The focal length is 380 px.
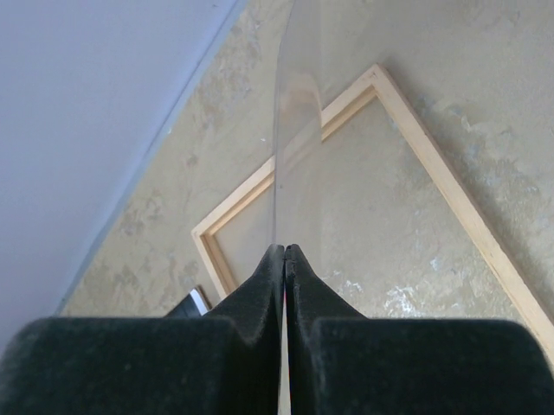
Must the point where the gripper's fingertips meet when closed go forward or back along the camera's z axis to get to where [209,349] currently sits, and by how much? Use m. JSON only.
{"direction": "back", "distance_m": 0.117}

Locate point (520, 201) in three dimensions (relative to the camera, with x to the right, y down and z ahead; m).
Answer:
(0.205, -0.005, 0.308)

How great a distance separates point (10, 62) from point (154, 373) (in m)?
0.494

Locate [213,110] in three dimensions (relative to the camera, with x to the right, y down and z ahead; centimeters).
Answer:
(-8.7, -13.3, 51.9)

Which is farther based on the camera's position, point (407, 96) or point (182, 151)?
point (182, 151)

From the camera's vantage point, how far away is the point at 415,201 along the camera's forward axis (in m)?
0.363

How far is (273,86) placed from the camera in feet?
1.494

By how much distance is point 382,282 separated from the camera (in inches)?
15.32

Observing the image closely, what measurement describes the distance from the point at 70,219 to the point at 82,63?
1.054ft

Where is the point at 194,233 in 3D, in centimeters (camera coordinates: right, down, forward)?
(-11.8, 3.8, 54.4)

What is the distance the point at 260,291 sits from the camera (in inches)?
3.71

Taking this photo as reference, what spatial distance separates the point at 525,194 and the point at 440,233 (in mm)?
78

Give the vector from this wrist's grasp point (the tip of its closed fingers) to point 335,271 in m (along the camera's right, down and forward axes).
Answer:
(0.063, 0.054, 0.273)

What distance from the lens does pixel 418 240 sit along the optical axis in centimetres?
36.3

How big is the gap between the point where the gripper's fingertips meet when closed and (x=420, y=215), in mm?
252

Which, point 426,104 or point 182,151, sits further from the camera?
point 182,151

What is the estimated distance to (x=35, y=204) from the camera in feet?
1.953

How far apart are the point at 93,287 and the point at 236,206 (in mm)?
451

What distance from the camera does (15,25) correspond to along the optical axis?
381 millimetres

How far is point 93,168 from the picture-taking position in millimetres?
602

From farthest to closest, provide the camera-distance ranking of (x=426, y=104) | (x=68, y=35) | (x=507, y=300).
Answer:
(x=68, y=35)
(x=426, y=104)
(x=507, y=300)

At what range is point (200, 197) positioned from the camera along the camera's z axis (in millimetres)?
550

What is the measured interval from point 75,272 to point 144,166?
0.349 m

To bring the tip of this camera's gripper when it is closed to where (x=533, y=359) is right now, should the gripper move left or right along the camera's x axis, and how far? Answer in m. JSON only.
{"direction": "right", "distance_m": 0.019}

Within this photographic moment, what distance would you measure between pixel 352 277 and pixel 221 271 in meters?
0.199

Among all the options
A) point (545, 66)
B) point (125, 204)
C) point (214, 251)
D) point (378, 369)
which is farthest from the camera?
point (125, 204)

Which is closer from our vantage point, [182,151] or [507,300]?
[507,300]
